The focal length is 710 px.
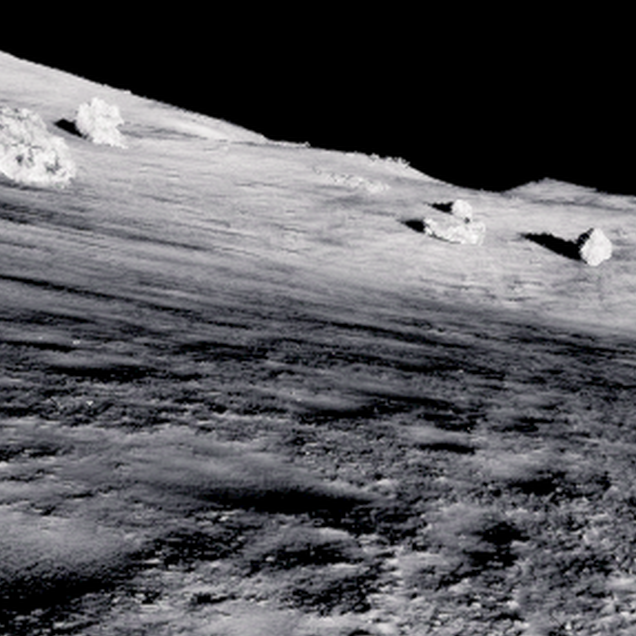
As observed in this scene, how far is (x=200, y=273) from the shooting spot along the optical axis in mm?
19615

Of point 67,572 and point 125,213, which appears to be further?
point 125,213

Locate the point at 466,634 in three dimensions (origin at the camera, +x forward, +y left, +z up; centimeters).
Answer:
(313, -69, -151)

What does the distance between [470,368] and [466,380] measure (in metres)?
1.29

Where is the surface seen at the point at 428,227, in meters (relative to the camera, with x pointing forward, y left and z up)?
(43.03, -6.75, 5.21)

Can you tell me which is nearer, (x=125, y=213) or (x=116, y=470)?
(x=116, y=470)

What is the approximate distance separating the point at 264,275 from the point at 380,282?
10.1 meters

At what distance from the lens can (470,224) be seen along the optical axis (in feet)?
139

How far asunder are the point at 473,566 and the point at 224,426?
2.64 m

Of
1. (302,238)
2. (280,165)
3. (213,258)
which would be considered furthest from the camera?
(280,165)

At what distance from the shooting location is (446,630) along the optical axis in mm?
3153

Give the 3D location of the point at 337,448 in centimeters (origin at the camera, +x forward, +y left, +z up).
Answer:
(580, -17, -108)

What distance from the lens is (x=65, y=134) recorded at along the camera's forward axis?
52.1 metres

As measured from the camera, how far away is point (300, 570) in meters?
3.57

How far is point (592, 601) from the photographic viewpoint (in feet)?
11.8

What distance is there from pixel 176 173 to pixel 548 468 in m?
42.3

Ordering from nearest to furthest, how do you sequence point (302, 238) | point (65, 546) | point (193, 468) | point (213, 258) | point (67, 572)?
point (67, 572) → point (65, 546) → point (193, 468) → point (213, 258) → point (302, 238)

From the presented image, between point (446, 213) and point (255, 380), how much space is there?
147 ft

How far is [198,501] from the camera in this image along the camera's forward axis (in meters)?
4.26

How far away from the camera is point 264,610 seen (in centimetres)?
316

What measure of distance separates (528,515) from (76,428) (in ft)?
10.6

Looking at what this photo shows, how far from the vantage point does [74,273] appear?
1424 centimetres

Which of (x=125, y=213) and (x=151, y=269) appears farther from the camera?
(x=125, y=213)
